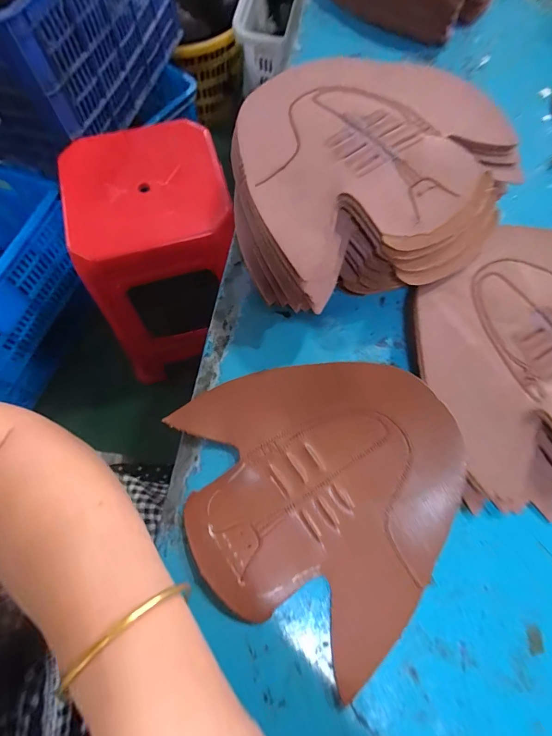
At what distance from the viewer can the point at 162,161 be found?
68.4cm

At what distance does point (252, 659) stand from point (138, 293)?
2.063ft

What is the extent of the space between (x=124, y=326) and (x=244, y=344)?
0.563 meters

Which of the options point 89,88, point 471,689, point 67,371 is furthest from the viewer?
point 67,371

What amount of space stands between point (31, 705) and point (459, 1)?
26.78 inches

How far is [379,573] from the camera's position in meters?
0.219

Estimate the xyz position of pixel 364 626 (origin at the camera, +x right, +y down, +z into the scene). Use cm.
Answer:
(5.1, 14.8, 21.1)

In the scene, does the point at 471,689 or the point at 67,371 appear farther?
the point at 67,371

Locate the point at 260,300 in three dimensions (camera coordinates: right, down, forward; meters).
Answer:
(-0.012, -0.052, 0.284)

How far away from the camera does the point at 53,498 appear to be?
18.2 centimetres

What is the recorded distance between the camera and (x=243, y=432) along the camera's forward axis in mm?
245

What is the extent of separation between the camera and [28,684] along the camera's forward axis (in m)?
0.250

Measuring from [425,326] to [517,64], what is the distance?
1.174 feet

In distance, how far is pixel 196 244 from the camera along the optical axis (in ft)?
2.156

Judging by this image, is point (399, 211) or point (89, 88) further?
point (89, 88)

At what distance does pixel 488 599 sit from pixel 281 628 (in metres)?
0.122

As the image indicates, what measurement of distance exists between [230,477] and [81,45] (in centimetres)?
90.3

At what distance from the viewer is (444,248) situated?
0.244 metres

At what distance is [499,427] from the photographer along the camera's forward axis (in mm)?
223

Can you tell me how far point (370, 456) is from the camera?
0.780 ft

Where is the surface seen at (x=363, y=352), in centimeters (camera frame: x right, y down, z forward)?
(6.4, -1.1, 27.0)

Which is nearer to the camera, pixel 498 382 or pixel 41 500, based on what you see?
pixel 41 500

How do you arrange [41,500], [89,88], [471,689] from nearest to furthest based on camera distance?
[41,500], [471,689], [89,88]
